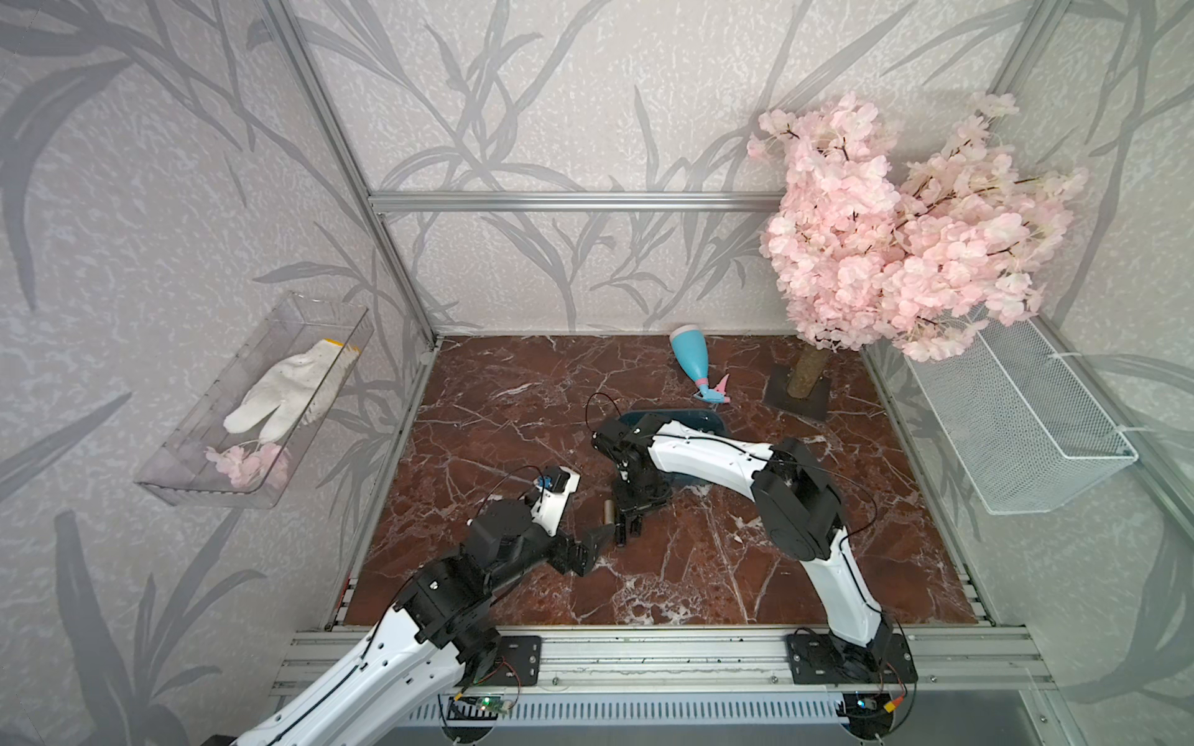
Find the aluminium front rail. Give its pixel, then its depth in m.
(687, 662), 0.762 m
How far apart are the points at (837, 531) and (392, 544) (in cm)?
78.9
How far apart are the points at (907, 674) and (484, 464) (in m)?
0.853
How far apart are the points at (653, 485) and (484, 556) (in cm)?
32.2
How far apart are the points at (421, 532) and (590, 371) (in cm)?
51.2
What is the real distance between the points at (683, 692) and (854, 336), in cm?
66.5
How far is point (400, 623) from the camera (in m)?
0.510
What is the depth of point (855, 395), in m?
1.113
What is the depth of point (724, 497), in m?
0.941
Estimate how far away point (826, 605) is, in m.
0.633
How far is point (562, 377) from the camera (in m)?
1.147
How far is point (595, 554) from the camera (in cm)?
66.0
